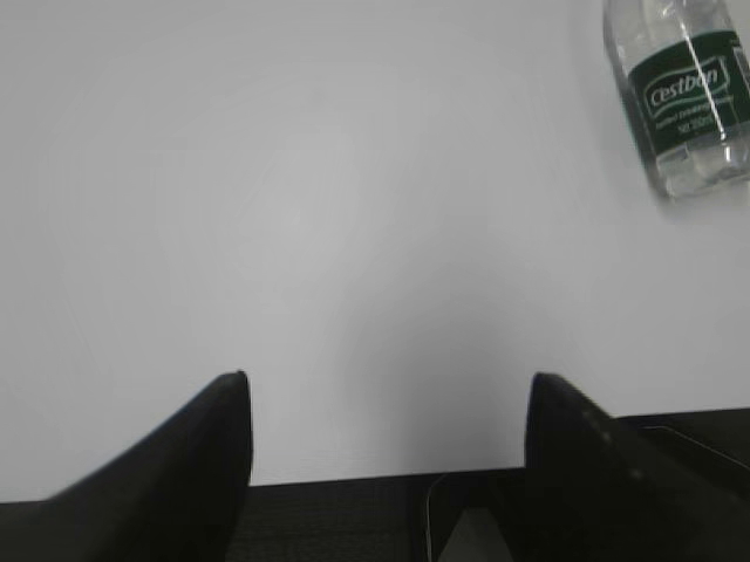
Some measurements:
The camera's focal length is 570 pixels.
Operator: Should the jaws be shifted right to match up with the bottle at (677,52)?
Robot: yep
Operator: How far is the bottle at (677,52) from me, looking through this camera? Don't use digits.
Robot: three hundred sixteen millimetres
